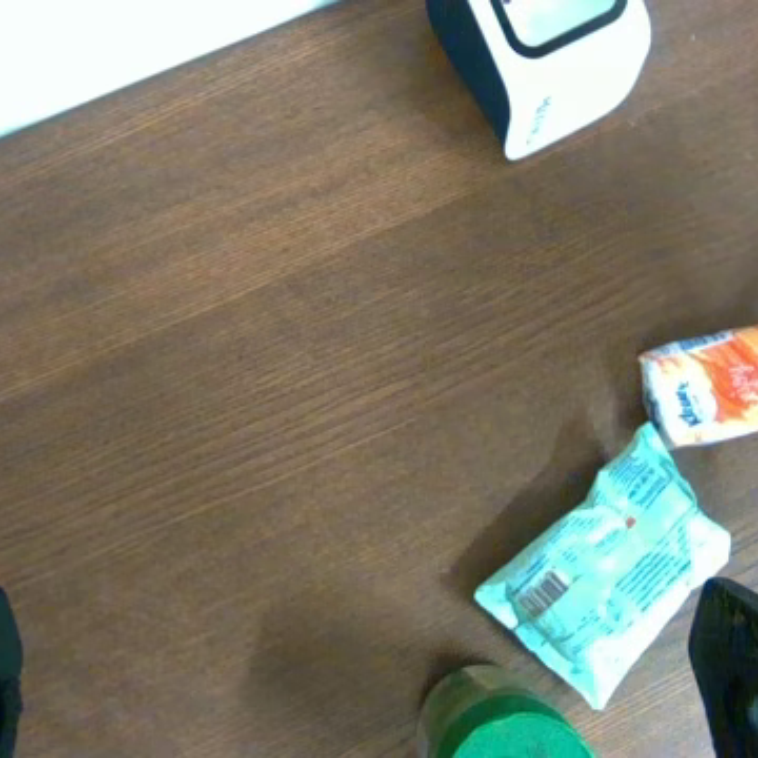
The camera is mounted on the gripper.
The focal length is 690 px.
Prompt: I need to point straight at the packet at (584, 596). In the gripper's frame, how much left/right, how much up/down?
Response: Right 11.2 cm, down 17.3 cm

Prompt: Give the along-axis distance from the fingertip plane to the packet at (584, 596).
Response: 18.8 cm

